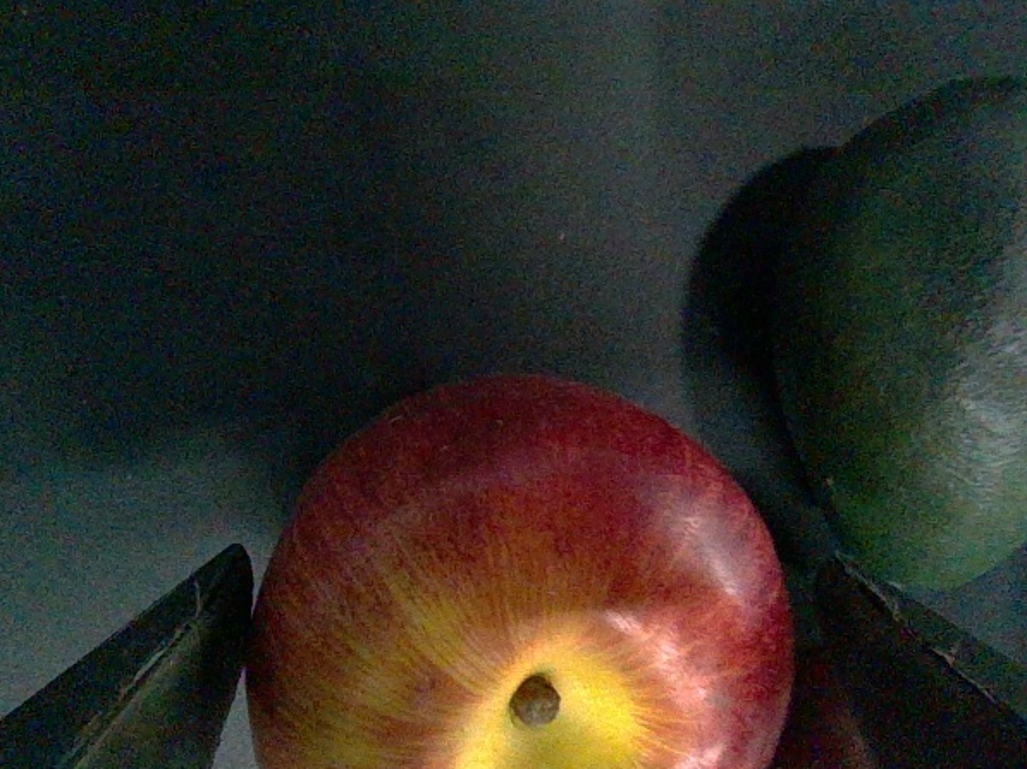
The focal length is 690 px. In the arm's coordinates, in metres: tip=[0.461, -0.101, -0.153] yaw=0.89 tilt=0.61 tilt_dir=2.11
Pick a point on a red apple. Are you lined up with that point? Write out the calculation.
Red apple: at (522, 602)
Spot straight below the gripper: (530, 575)
Gap right in the picture ≈ -0.010 m
Gap up in the picture ≈ 0.002 m
Picture right, in the arm's axes = (cos(yaw), sin(yaw)) = (cos(0.89), sin(0.89)) = (0.629, 0.777)
Picture up, in the arm's axes = (-sin(yaw), cos(yaw)) = (-0.777, 0.629)
Move = gap right × picture right + gap up × picture up = -0.010 × (0.629, 0.777) + 0.002 × (-0.777, 0.629) = (-0.008, -0.007) m
Goal = tip + move = (0.461, -0.101) + (-0.008, -0.007) = (0.453, -0.108) m
Distance to move = √((-0.008)² + (-0.007)²) = 0.011 m
Lined up (within 0.02 m)? 0.011 < 0.02, so yes
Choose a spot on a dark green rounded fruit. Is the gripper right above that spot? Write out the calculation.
Dark green rounded fruit: at (916, 346)
Spot straight below the gripper: (530, 575)
Gap right in the picture ≈ 0.061 m
Gap up in the picture ≈ 0.036 m
Picture right, in the arm's axes = (cos(yaw), sin(yaw)) = (cos(0.89), sin(0.89)) = (0.629, 0.777)
Picture up, in the arm's axes = (-sin(yaw), cos(yaw)) = (-0.777, 0.629)
Move = gap right × picture right + gap up × picture up = 0.061 × (0.629, 0.777) + 0.036 × (-0.777, 0.629) = (0.010, 0.070) m
Goal = tip + move = (0.461, -0.101) + (0.010, 0.070) = (0.471, -0.031) m
Distance to move = √(0.010² + 0.070²) = 0.071 m
Lined up (within 0.02 m)? 0.071 ≥ 0.02, so no
